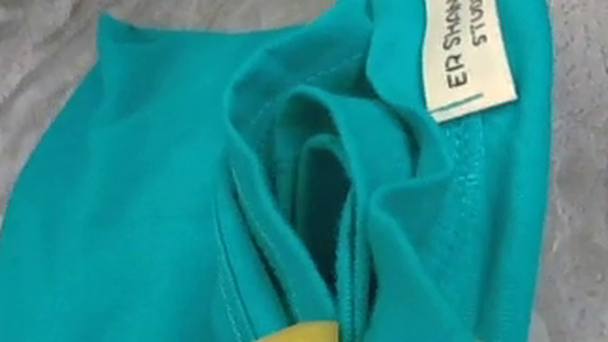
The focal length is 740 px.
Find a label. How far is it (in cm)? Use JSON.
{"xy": [468, 68], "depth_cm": 13.0}
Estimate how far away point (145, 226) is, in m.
0.25
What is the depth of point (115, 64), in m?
0.30
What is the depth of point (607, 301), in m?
0.22
